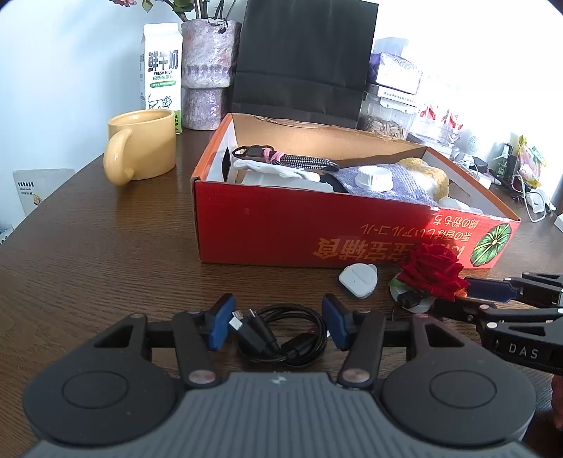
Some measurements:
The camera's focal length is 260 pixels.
closer one? the spot at (215, 243) / the spot at (469, 115)
spot at (215, 243)
closer one? the spot at (287, 152) / the spot at (385, 307)
spot at (385, 307)
closer one? the spot at (320, 136) / the spot at (262, 97)
spot at (320, 136)
Depth to the spot at (328, 218), please. (in centimeters) Round it. Number only.
18
